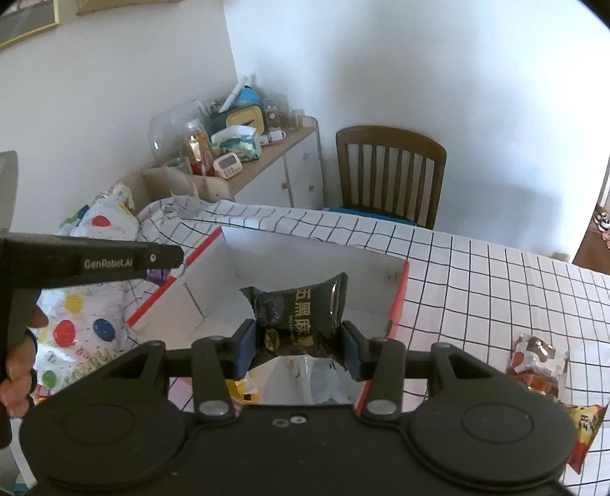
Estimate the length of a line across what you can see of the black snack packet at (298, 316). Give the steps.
True size ≈ 3.2 cm
Edges: (294, 288), (304, 354)
Size in the image = √((304 - 294)² + (354 - 288)²) = 67 px
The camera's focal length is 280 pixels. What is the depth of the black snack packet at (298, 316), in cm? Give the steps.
Depth = focal length × true size / size in the image = 280 × 3.2 / 67 = 13.4 cm
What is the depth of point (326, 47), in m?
0.829
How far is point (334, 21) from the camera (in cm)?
74.2
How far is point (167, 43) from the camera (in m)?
0.669
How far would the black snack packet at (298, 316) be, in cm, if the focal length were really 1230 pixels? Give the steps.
Depth = focal length × true size / size in the image = 1230 × 3.2 / 67 = 58.7 cm
